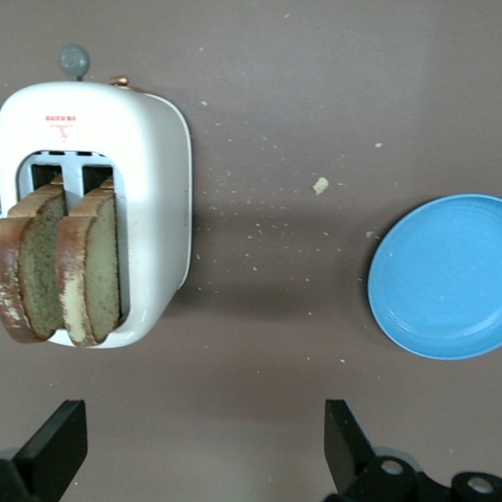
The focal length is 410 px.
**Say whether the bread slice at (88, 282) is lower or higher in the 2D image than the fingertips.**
Higher

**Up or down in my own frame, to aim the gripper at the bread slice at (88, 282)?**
Up

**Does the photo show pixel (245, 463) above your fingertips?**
No

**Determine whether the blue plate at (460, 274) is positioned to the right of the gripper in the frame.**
Yes

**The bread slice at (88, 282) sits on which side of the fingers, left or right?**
Left

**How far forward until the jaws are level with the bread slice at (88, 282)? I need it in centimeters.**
10.9 centimeters

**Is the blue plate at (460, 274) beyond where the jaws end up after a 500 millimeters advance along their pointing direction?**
No

